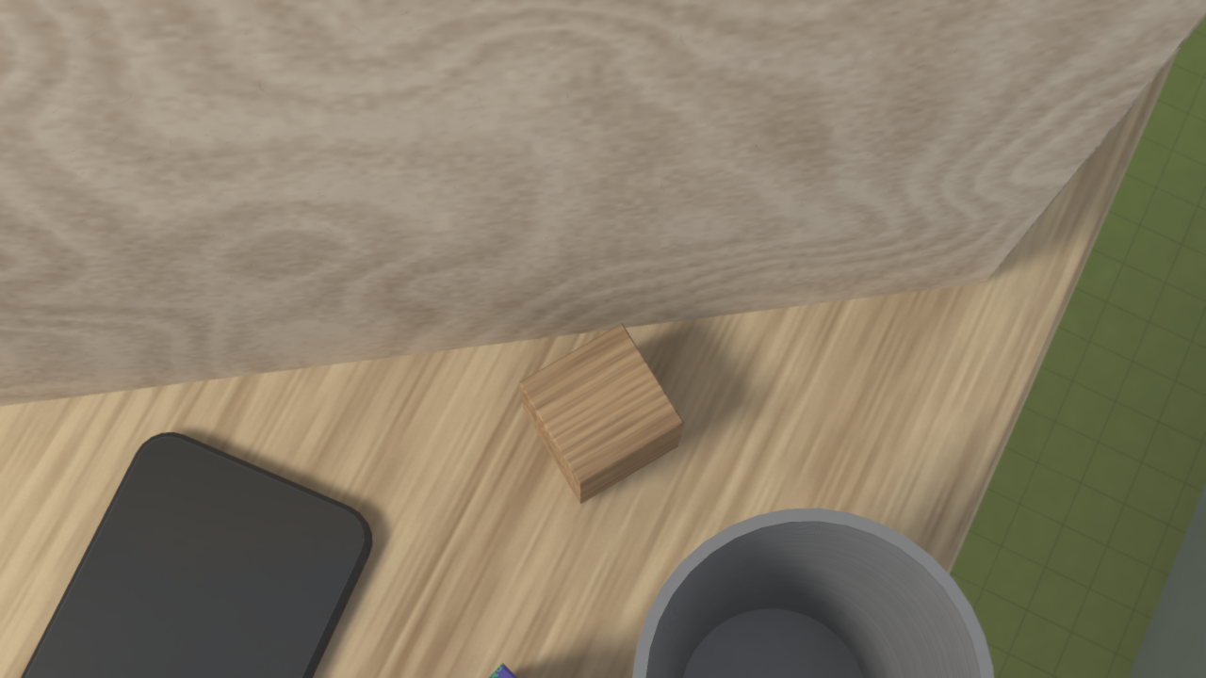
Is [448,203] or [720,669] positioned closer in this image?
[448,203]

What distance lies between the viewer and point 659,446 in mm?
439

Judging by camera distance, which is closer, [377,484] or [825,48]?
[825,48]

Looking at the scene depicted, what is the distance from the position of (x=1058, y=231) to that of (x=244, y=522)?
25.0cm

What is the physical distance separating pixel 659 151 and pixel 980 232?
0.123m

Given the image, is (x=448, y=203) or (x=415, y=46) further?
(x=448, y=203)

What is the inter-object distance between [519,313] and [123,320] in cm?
10.4

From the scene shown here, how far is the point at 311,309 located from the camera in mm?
410

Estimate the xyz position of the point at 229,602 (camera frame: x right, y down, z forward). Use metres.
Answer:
(-0.102, 0.072, 0.437)

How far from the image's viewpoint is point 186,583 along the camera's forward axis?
1.438 ft

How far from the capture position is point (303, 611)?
437 mm

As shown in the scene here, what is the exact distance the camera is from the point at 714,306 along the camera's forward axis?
458 millimetres

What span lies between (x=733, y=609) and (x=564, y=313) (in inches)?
3.66

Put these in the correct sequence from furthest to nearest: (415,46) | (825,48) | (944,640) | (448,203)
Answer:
(944,640), (448,203), (825,48), (415,46)

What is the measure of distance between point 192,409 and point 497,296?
0.337 ft

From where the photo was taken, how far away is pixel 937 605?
0.374m

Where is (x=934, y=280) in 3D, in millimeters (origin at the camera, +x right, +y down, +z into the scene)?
(95, -17, 462)

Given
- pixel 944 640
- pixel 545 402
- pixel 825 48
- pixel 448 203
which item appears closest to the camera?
pixel 825 48

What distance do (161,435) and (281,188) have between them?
0.480ft

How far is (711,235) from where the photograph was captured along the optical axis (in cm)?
39.5

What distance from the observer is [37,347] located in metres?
0.410

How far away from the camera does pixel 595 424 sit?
42.7 cm

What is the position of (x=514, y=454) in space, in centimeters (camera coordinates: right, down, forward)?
(-2.5, 3.3, 45.7)
